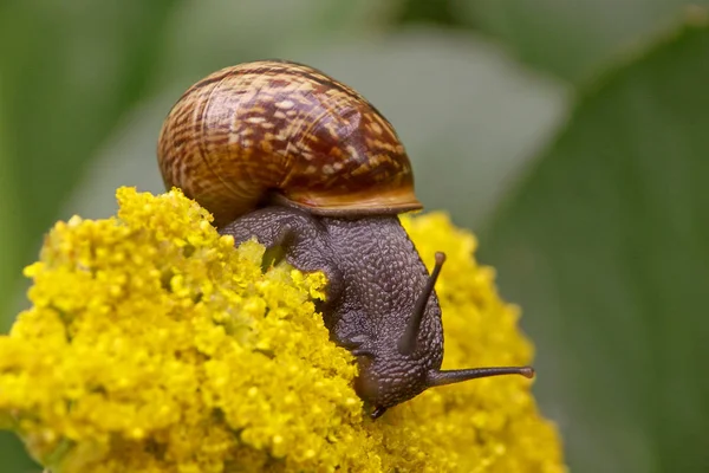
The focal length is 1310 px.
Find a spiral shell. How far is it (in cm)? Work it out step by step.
Location: (283, 146)
Edge pixels: (164, 127), (410, 164)
Size in the image = √((410 − 164)² + (164 − 127)²) = 249 px
Actual size ≈ 2.0 cm
Depth = focal length × actual size / size in the image = 1310 × 2.0 / 249 = 10.5 cm
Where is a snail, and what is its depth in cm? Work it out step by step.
Location: (320, 209)
Edge pixels: (218, 71), (448, 383)
Size in the image = √((448 − 218)² + (383 − 71)²) = 388 px
Actual size ≈ 3.1 cm
Depth = focal length × actual size / size in the image = 1310 × 3.1 / 388 = 10.5 cm
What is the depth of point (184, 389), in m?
0.087
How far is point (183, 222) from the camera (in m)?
0.094
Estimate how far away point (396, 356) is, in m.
0.102
